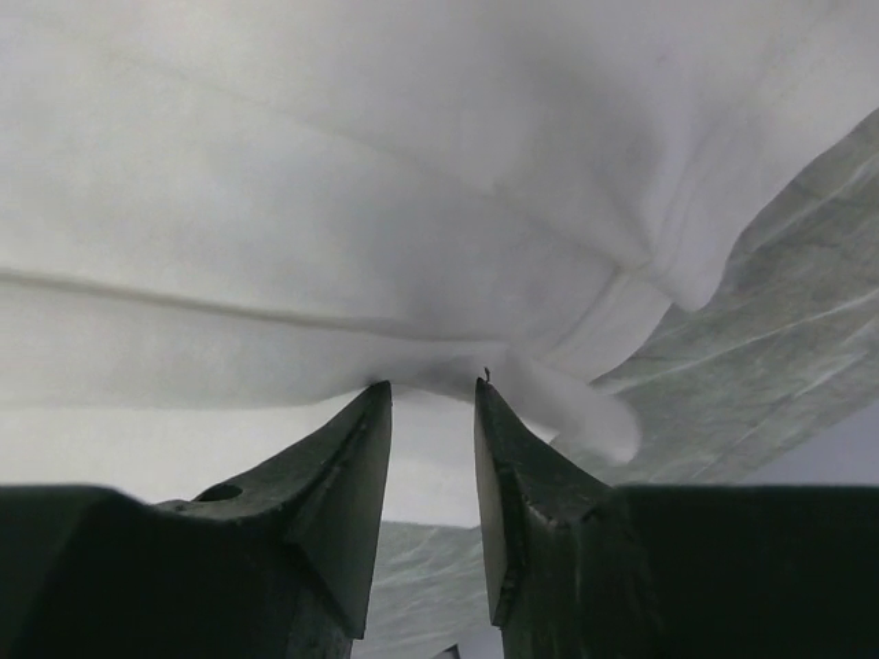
Quick one: lateral offset from the jaws to the white cloth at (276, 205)?
Options: left: 0.03 m | right: 0.03 m
-> left: 0.03 m
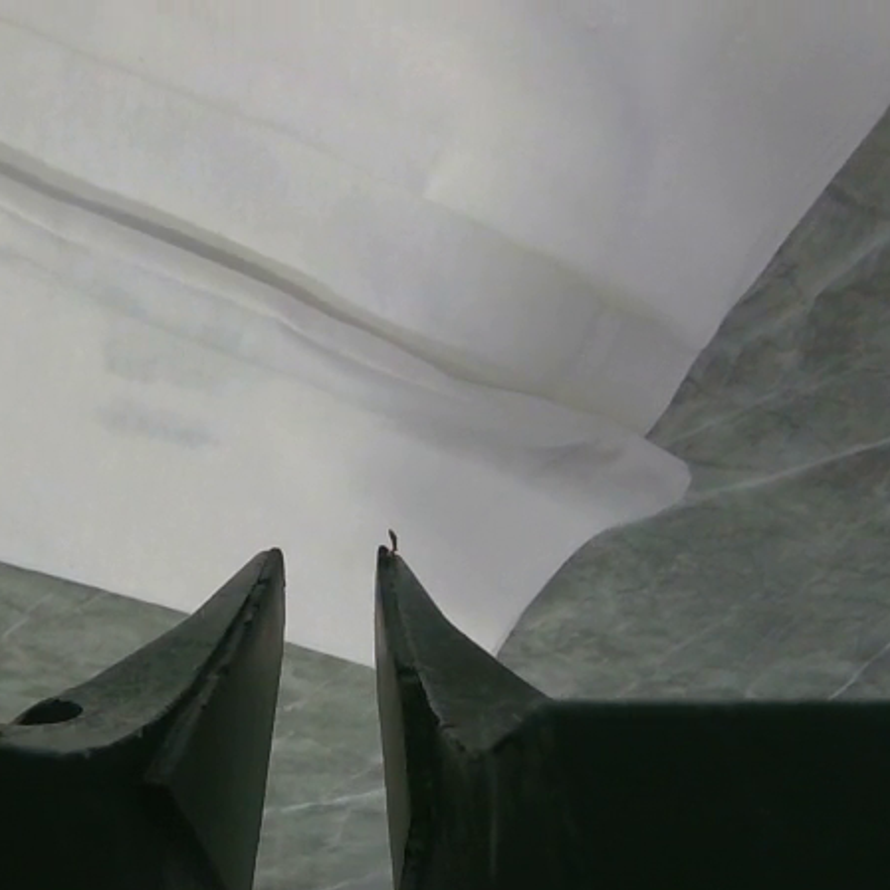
Quick one: lateral offset from the jaws to the white cloth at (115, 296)?
Options: right: 0.05 m | left: 0.05 m
-> left: 0.05 m
